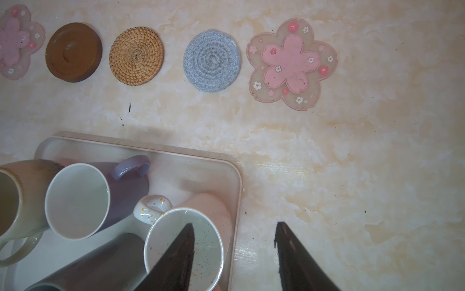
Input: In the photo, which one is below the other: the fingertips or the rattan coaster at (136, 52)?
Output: In the photo, the fingertips are below the rattan coaster at (136, 52).
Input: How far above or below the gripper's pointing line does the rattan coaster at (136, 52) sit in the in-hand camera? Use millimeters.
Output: Go 87mm up.
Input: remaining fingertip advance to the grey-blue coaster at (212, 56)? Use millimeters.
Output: 266mm forward.
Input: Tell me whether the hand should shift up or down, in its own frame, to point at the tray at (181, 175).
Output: Shift down.
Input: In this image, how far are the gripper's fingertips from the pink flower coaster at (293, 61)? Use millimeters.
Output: 278mm in a straight line.
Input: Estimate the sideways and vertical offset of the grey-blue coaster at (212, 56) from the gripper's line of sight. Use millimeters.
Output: The move is 37mm left and 81mm up.
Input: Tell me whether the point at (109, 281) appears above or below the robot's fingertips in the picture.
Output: In the picture, the point at (109, 281) is below the robot's fingertips.
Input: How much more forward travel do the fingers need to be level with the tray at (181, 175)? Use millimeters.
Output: Looks like 161mm.
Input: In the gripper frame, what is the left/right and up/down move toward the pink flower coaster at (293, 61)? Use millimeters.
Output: Move 105mm right and 73mm up.
